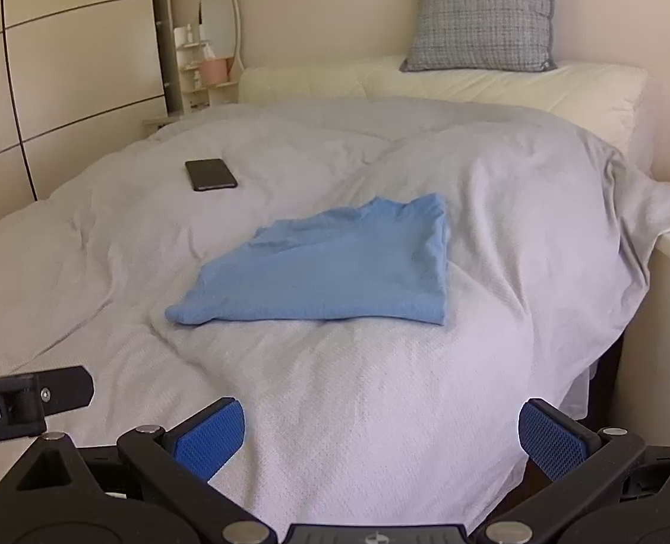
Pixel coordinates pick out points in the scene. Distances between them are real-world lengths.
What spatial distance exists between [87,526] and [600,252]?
646mm

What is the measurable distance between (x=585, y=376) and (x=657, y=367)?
0.152m

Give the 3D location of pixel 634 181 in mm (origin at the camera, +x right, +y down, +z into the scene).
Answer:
(504, -167, 618)

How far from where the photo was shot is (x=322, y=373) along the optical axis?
343mm

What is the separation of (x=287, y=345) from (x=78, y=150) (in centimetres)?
225.3

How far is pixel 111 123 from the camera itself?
211.2 centimetres

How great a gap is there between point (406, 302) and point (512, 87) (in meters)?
0.757

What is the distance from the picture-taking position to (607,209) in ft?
2.002

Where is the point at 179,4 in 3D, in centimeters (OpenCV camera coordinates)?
(-89.8, -149.2, 203.0)

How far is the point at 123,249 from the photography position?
64.0 cm

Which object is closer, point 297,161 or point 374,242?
point 374,242

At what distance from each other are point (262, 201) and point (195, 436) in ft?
2.073

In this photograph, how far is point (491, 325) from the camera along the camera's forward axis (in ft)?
1.324

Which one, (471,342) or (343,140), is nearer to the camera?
(471,342)

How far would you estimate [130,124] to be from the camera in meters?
2.193

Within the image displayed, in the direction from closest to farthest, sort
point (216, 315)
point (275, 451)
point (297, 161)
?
point (275, 451), point (216, 315), point (297, 161)

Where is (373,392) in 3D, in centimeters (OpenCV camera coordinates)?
(2.9, 9.2, 32.9)

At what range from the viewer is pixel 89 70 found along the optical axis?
1.935 m

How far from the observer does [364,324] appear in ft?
1.278

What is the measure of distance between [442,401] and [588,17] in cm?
103.9

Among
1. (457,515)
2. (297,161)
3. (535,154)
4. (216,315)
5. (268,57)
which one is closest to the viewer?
(457,515)

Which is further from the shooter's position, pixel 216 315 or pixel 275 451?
pixel 216 315

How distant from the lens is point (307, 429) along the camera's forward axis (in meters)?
0.304
